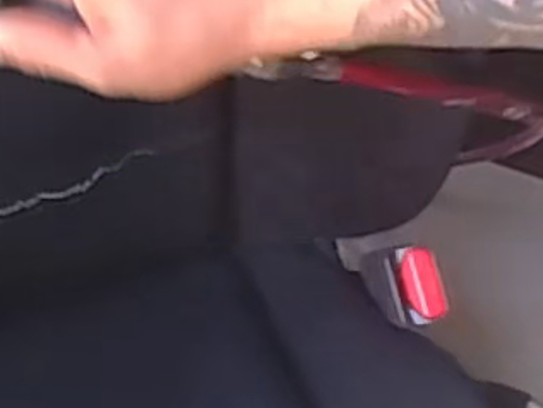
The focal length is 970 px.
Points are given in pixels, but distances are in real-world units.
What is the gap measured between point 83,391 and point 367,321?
0.189 metres

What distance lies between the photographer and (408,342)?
0.618 m

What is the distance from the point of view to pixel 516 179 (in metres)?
0.965

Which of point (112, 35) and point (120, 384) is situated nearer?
point (112, 35)

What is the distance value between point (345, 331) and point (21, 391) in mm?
213

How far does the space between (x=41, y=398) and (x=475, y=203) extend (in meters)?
0.493

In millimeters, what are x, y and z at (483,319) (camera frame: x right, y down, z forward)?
(184, 101, 883)

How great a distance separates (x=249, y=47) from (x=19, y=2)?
9.9 centimetres

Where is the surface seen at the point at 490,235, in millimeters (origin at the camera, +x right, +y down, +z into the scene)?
(191, 28, 891)

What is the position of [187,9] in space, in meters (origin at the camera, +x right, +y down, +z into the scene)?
(-0.034, -0.079, 0.394)

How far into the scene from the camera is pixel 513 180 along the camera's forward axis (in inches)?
37.96

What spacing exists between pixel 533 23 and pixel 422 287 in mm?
264

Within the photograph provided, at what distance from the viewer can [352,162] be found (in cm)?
59.7

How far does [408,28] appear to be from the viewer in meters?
0.388

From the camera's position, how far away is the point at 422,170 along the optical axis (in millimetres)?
595

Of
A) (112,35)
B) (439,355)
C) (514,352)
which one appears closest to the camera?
(112,35)

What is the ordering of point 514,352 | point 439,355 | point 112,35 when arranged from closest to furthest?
1. point 112,35
2. point 439,355
3. point 514,352

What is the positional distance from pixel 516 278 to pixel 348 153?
13.69 inches

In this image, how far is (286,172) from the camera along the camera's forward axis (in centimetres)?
61.1

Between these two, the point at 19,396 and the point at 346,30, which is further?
the point at 19,396

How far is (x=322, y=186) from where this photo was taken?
24.03 inches

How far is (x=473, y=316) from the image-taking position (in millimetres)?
883

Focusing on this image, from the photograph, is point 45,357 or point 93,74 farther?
point 45,357
